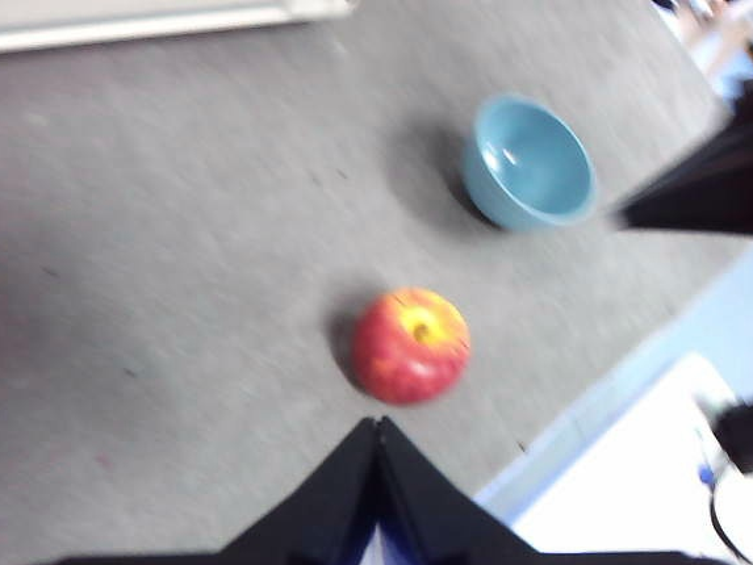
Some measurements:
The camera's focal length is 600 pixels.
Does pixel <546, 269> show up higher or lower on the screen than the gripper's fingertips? Pixel <546, 269> is higher in the frame.
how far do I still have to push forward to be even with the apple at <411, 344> Looks like 0.237 m.
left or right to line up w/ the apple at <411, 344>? Right for the apple at <411, 344>.
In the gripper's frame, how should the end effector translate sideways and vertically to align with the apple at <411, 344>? It's 0.024 m to the right and 0.079 m down.
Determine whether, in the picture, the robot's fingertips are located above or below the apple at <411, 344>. In the picture, the robot's fingertips are below the apple at <411, 344>.
